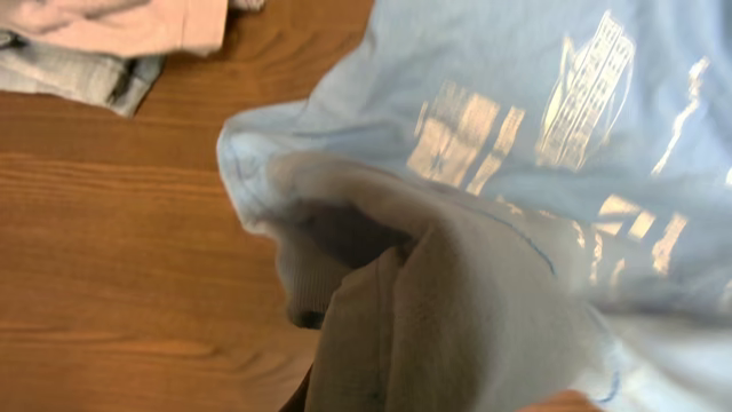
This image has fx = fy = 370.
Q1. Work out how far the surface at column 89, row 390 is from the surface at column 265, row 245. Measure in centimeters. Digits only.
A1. 23.8

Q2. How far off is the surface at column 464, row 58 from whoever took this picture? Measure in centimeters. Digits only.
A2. 29.6

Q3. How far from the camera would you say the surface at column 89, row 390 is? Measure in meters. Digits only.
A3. 0.363

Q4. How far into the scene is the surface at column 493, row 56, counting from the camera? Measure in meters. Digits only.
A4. 0.294

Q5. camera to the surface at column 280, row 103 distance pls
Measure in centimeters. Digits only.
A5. 31.4

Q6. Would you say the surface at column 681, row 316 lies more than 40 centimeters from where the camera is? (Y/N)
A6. N

